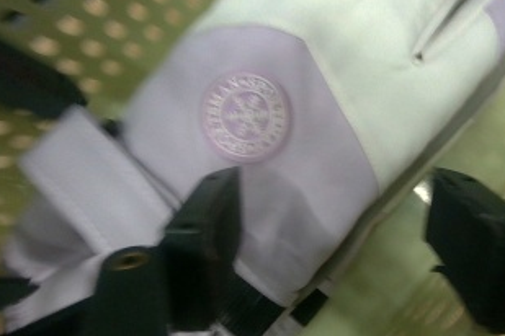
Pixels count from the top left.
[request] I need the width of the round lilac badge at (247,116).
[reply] Roughly 0.024 metres
